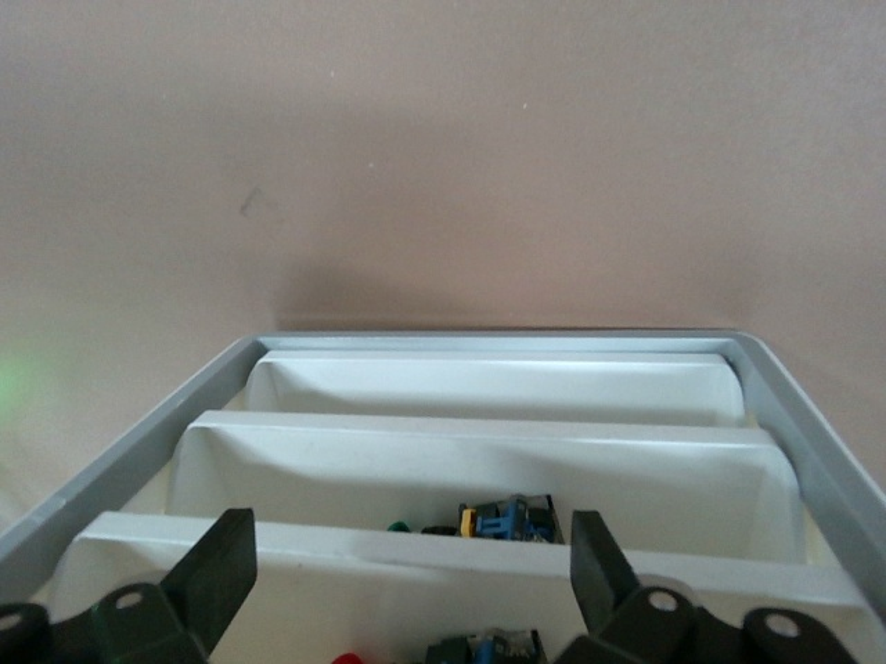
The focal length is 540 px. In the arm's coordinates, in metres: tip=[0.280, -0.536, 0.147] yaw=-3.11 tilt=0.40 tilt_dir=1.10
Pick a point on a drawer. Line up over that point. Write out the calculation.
Drawer: pixel (489, 439)
Spot straight below the gripper: (479, 343)
Gap right in the image ≈ 0.015 m
Gap up in the image ≈ -0.007 m
Image right, in the arm's axes = (cos(yaw), sin(yaw)) = (cos(-3.11), sin(-3.11)) = (-1.000, -0.032)
Image up, in the arm's axes = (-sin(yaw), cos(yaw)) = (0.032, -1.000)
Move = gap right · image right + gap up · image up = 0.015 · (-1.000, -0.032) + (-0.007) · (0.032, -1.000) = (-0.015, 0.007) m
Target = tip + move = (0.280, -0.536) + (-0.015, 0.007) = (0.265, -0.529) m
Distance to move = √((-0.015)² + 0.007²) = 0.017 m
Lined up already (within 0.02 m)? 0.017 < 0.02, so yes
